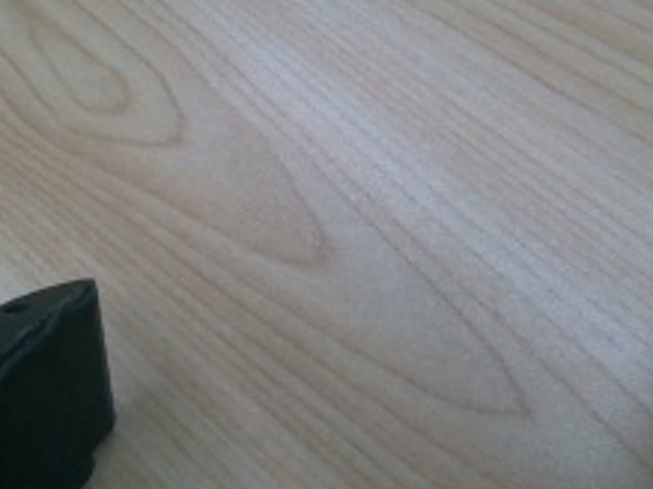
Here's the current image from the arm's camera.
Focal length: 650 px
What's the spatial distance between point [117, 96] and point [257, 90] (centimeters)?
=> 2.6 cm
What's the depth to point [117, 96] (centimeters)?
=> 12.4 cm
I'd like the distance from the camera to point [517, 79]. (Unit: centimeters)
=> 12.2 cm
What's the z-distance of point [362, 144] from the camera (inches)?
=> 4.6 in
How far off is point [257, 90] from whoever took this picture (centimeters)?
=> 12.3 cm
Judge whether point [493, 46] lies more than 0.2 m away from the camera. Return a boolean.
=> False
